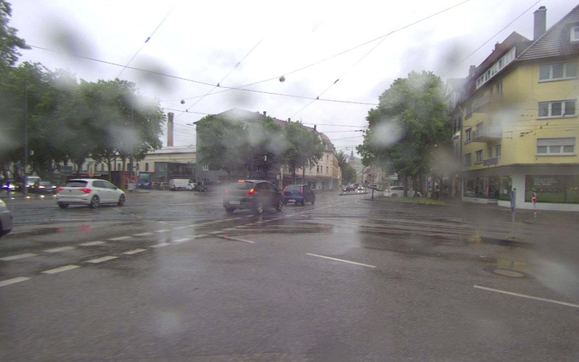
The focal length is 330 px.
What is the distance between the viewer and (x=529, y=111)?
1030 inches

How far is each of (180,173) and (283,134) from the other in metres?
29.0

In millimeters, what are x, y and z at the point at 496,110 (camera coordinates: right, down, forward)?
(17367, -5652, 27821)

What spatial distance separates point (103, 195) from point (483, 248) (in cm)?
1710

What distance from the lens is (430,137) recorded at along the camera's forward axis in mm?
34908

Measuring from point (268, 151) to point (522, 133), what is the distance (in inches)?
1788

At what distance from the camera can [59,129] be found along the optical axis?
190ft

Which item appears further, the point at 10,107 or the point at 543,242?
the point at 10,107

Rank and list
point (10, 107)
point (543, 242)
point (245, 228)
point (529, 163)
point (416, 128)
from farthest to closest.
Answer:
point (10, 107)
point (416, 128)
point (529, 163)
point (245, 228)
point (543, 242)

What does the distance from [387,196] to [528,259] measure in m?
31.7

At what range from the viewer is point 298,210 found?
22.5m

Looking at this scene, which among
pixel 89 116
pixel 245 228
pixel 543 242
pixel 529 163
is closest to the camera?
pixel 543 242

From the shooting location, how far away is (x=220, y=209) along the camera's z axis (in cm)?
1497

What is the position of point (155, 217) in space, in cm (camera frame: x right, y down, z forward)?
(-498, 130, 1223)

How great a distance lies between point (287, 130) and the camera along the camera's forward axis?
70777 mm

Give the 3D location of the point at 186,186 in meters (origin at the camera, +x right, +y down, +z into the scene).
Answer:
(-20.76, 1.15, 66.69)

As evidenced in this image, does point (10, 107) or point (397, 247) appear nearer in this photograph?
point (397, 247)

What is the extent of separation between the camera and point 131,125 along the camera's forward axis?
182 ft

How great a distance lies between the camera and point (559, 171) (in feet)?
82.9

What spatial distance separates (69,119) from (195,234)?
62.9 metres

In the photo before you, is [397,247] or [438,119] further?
[438,119]

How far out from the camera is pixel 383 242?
831 cm

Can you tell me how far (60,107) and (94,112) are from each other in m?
8.17
